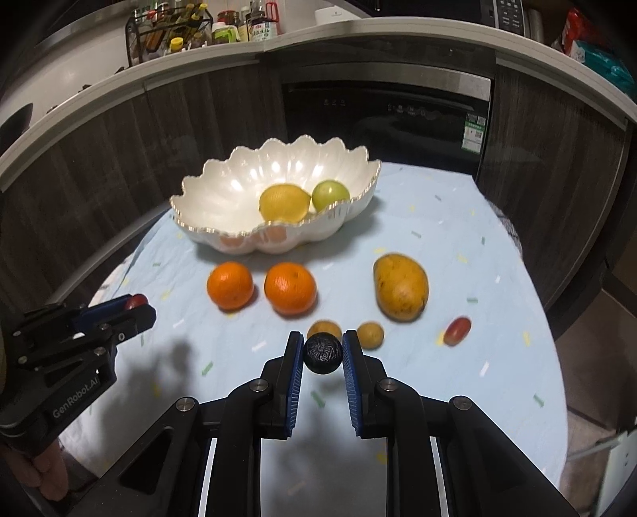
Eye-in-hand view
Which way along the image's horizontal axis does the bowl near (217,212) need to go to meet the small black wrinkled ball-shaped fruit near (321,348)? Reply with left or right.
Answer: right
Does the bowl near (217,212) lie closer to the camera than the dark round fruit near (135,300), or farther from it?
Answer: farther
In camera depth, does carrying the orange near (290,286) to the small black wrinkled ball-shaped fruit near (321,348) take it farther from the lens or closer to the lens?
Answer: closer
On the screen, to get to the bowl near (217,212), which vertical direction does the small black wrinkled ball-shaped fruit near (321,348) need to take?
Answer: up
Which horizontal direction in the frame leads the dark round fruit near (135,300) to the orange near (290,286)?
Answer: right
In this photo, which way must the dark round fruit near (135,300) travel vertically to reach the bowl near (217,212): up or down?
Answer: up
